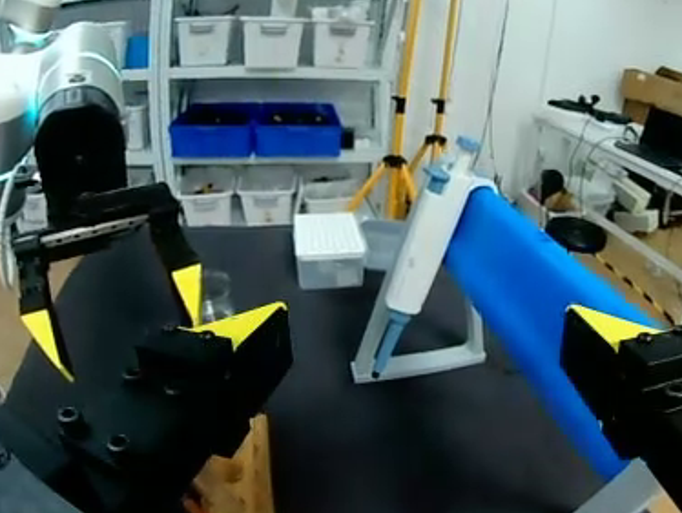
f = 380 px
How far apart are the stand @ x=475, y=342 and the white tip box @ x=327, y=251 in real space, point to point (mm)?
I get 248 mm.
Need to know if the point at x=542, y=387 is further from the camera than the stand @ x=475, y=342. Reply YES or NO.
NO
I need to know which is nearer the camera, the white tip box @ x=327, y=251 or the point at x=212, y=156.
The white tip box @ x=327, y=251 is the nearer one.
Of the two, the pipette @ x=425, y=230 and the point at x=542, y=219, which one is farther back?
The point at x=542, y=219 is farther.
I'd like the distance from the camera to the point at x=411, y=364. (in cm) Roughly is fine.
It's about 45 cm away.
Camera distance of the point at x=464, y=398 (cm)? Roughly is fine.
I'd say 41 cm.
